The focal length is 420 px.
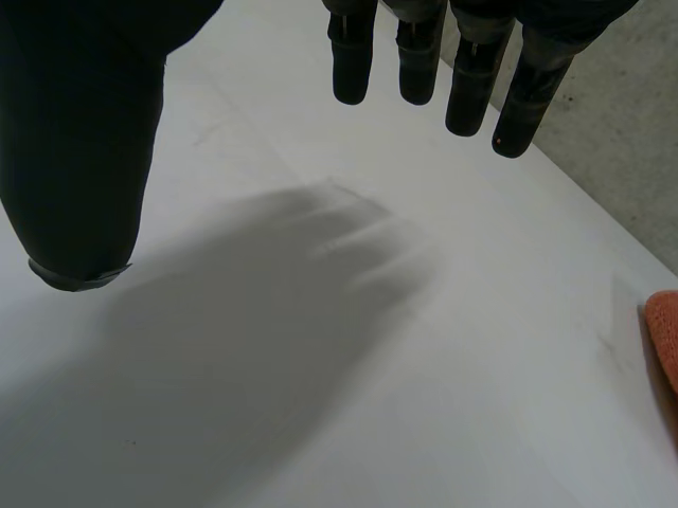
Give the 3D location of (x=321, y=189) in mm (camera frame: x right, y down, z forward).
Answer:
(-8, -35, 240)

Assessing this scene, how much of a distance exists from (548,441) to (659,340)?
197 mm

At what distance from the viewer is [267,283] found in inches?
6.86

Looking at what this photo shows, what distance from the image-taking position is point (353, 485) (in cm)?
13.7

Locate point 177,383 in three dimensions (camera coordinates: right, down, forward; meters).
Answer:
(-0.049, 0.041, 0.129)

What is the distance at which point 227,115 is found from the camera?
0.785 feet

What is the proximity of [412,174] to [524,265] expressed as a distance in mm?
112

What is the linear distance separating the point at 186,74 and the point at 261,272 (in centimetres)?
14.5

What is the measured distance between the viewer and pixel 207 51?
0.277m

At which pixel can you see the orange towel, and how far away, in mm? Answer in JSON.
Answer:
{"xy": [665, 340], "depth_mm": 319}

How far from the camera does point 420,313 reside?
0.214 meters

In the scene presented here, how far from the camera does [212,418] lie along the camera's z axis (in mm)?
128

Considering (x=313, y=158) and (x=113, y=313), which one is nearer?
(x=113, y=313)

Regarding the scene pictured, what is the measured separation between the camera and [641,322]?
1.231ft

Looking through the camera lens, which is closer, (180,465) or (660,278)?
(180,465)

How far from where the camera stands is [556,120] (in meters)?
0.626

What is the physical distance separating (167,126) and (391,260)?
135 mm

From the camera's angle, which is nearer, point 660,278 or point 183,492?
point 183,492
